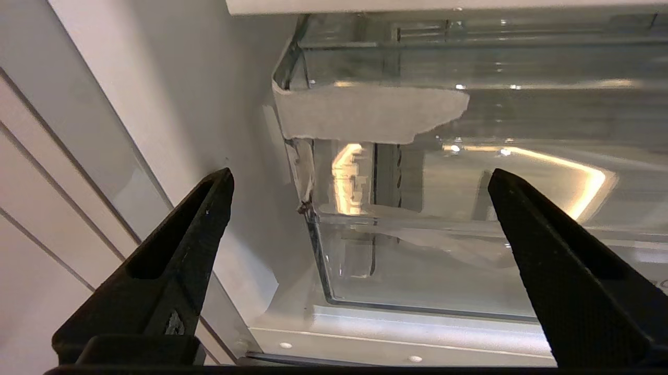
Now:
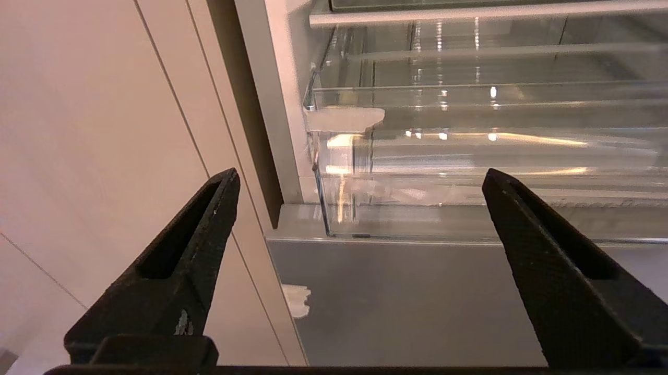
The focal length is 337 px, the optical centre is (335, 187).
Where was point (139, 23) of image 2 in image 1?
out of view
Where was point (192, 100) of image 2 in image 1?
out of view
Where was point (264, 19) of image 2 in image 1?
out of view
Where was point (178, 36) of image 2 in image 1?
out of view
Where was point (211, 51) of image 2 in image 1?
out of view
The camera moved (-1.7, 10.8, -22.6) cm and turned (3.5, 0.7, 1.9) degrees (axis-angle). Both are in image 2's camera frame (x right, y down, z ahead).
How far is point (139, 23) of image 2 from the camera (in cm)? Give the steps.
Same point in image 1: out of view, so can't triangulate
Depth ≈ 33.2 cm
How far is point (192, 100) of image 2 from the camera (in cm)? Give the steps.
Same point in image 1: out of view, so can't triangulate
Depth ≈ 38.7 cm
